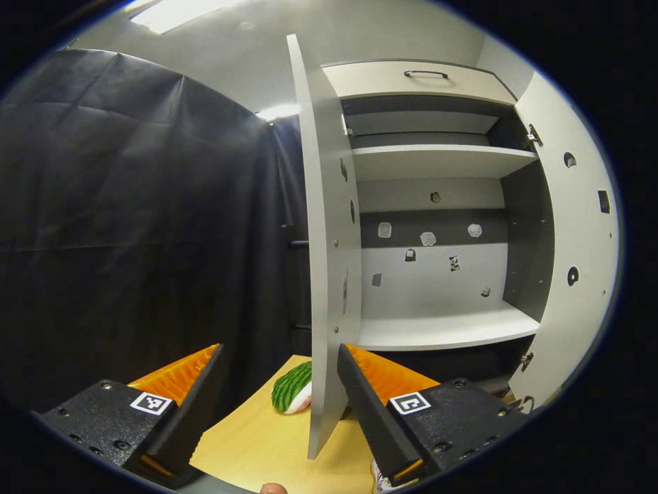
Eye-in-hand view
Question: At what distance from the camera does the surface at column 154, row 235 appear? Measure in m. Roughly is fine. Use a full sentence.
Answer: From where the picture was taken, the surface at column 154, row 235 is about 0.43m away.

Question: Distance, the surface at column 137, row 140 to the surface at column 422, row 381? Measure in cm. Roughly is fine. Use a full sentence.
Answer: The surface at column 137, row 140 and the surface at column 422, row 381 sit about 68cm from each other.

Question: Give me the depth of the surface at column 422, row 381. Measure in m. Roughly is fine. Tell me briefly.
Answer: The depth of the surface at column 422, row 381 is 0.09m.

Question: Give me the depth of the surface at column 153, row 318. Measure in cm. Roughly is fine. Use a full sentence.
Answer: In camera coordinates, the surface at column 153, row 318 has a depth of 40cm.

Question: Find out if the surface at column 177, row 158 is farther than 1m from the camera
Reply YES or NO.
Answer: NO

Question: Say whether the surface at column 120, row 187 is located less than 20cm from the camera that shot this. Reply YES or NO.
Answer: NO

